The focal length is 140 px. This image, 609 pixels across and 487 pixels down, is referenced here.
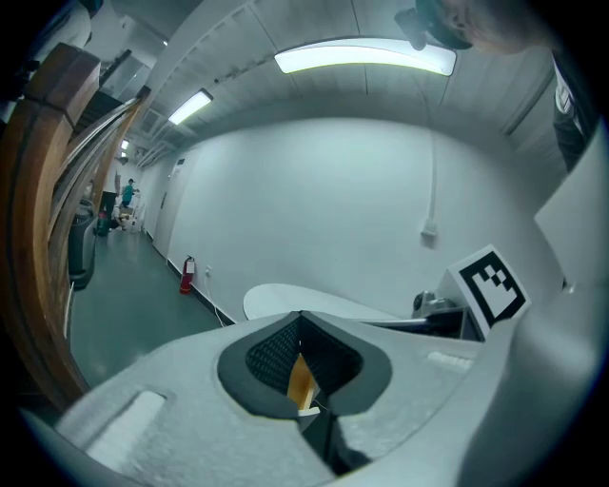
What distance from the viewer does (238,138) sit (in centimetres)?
156.7

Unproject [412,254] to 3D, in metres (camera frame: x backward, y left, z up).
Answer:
(-0.790, -0.699, -0.084)

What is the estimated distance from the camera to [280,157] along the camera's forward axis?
1.248 meters

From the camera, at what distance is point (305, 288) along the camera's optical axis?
87.7cm

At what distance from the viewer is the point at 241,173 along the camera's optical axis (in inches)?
55.73

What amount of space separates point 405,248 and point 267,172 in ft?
4.292

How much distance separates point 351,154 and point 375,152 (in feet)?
0.616

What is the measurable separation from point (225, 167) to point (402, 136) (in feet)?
6.266

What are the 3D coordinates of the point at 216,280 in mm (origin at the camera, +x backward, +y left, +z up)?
(-1353, 919, -410)

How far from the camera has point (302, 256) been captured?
104.7 centimetres

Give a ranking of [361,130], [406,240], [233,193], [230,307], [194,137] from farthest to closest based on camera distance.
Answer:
[194,137]
[233,193]
[230,307]
[361,130]
[406,240]

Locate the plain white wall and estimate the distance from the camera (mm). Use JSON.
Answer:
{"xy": [333, 209], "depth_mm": 1006}

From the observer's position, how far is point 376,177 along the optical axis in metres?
0.923

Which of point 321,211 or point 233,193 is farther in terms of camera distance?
point 233,193

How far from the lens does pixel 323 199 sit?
1045 mm

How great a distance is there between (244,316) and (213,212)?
3.902ft

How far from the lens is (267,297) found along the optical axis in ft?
1.988

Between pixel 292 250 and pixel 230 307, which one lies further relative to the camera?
pixel 230 307
